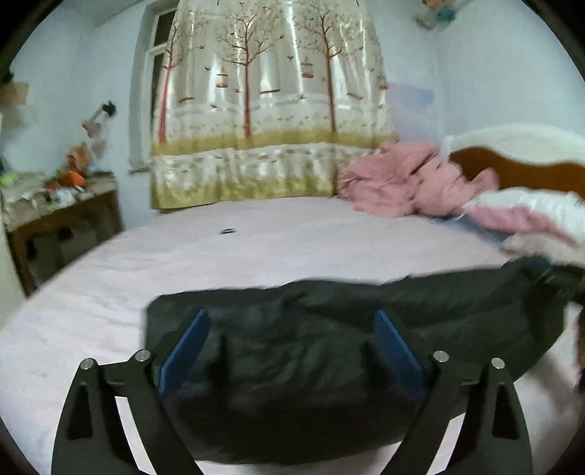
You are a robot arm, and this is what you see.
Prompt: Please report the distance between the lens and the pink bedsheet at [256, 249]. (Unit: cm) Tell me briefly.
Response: From the lens, the pink bedsheet at [256, 249] is about 66.6cm away.

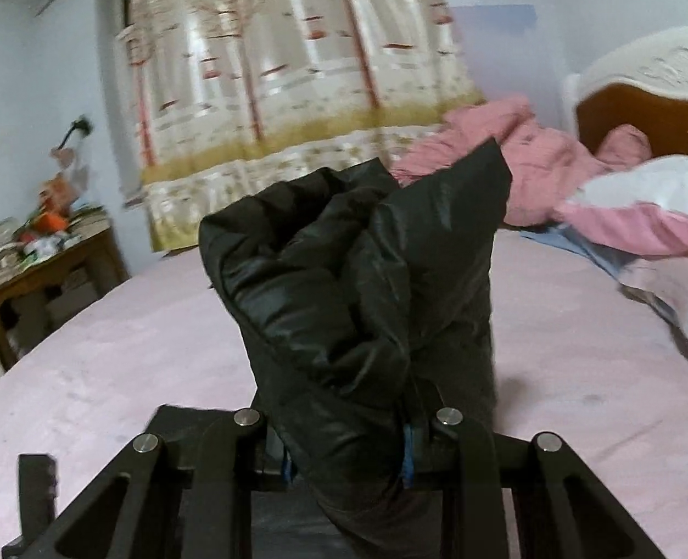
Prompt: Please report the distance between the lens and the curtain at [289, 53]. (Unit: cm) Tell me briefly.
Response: From the lens, the curtain at [289, 53] is about 112.9cm away.

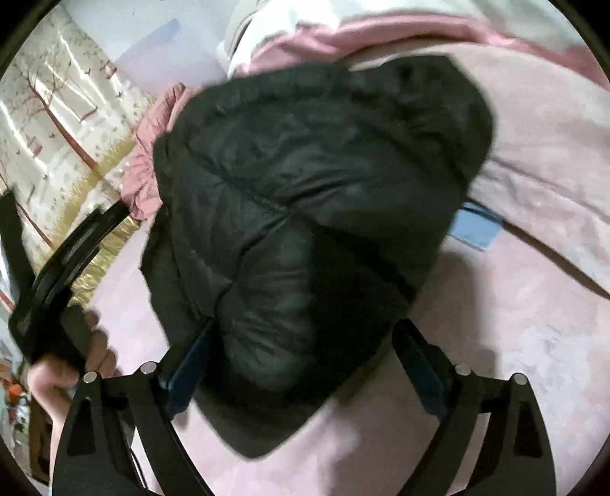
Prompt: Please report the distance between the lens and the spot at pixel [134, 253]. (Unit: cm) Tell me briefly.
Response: From the lens, the spot at pixel [134, 253] is about 72.3cm away.

